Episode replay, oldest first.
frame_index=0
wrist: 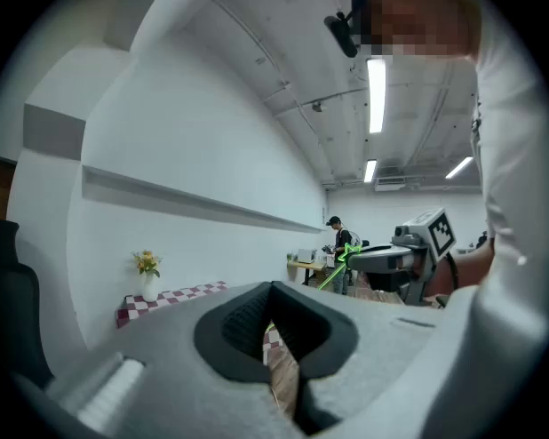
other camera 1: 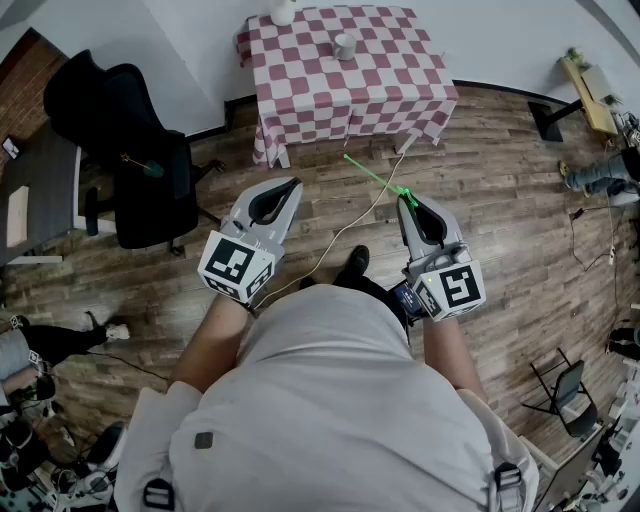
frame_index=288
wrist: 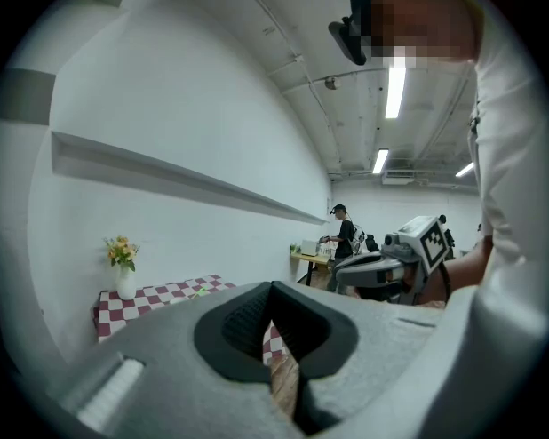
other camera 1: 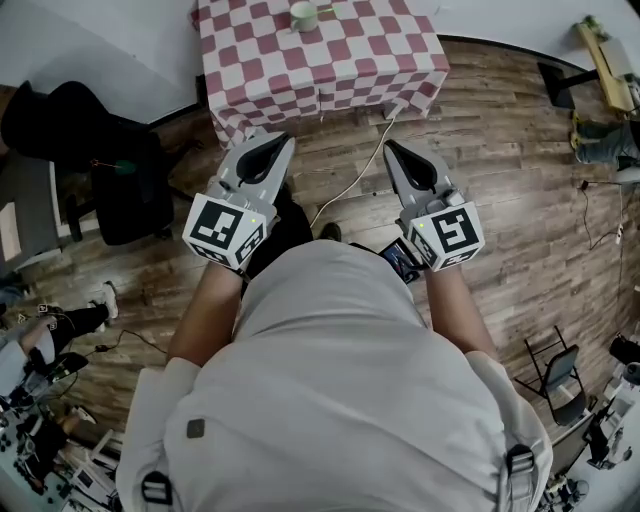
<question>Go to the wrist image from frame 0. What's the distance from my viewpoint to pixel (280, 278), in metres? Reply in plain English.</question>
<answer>Depth: 2.11 m.</answer>
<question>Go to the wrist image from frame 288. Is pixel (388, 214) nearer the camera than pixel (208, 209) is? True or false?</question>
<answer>false</answer>
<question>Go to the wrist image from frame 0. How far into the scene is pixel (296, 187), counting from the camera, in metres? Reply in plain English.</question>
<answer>Roughly 2.38 m from the viewpoint.</answer>
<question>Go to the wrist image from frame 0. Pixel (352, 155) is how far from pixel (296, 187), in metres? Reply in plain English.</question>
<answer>Just about 2.01 m.</answer>
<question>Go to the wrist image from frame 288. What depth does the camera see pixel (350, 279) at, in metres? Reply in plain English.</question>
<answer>About 0.18 m.</answer>
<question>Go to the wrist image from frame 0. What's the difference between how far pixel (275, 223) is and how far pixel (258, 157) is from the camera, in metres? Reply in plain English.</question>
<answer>0.55 m, approximately.</answer>
